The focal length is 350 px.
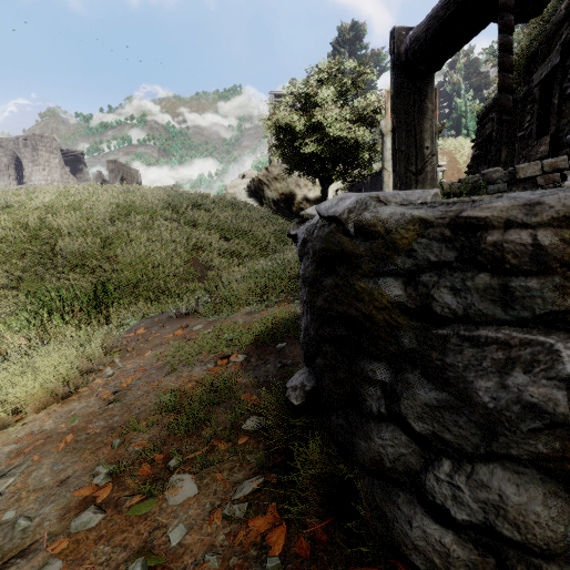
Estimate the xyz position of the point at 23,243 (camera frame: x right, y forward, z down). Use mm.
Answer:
(-4810, 6965, -778)

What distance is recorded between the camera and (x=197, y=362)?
2.75 metres

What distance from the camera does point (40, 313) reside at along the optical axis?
17.3ft

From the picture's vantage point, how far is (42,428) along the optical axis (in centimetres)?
236

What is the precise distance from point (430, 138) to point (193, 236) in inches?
232

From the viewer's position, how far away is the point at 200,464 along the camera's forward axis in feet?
5.00

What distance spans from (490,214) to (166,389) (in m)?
2.27

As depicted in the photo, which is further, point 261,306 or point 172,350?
point 261,306

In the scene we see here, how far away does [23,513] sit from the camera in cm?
158

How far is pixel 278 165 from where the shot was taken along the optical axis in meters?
24.6

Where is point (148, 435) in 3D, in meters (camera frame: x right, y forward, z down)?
(-0.71, 1.92, 0.78)

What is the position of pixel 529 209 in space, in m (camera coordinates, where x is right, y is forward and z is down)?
(0.44, 0.60, -0.14)

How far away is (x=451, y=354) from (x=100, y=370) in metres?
3.22

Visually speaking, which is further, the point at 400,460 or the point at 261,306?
the point at 261,306

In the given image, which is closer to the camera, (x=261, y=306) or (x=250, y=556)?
(x=250, y=556)

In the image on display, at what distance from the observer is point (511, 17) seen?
127cm

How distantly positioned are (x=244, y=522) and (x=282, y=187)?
82.5 feet

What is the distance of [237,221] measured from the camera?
9.52m

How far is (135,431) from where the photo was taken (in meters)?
1.99

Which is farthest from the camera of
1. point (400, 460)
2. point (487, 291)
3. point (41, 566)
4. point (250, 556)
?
point (41, 566)

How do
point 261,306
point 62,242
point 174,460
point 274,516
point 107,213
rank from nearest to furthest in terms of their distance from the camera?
point 274,516, point 174,460, point 261,306, point 62,242, point 107,213

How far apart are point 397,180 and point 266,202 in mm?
24273

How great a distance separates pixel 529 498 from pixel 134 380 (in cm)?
262
